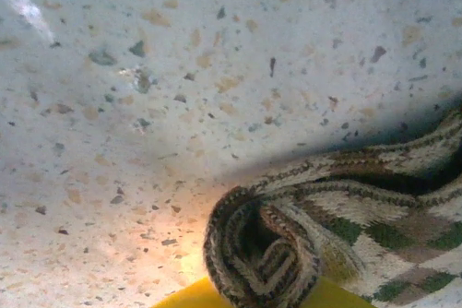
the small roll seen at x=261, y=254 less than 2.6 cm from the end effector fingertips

Yes.

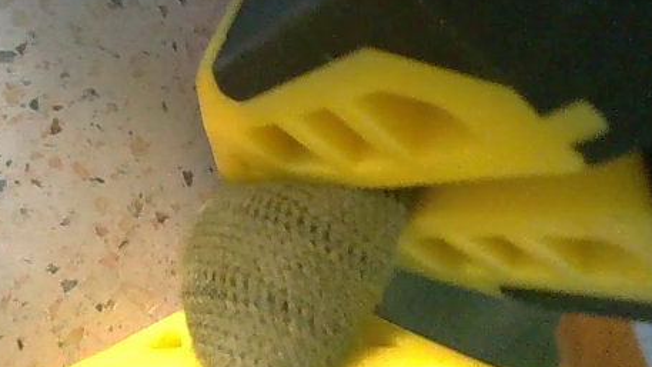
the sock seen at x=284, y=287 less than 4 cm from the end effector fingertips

Yes.

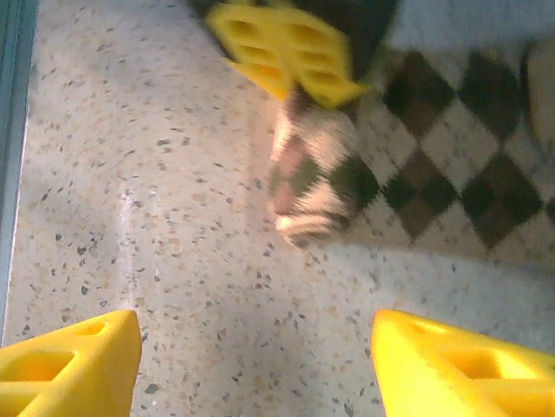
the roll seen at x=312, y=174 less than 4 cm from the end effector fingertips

No.

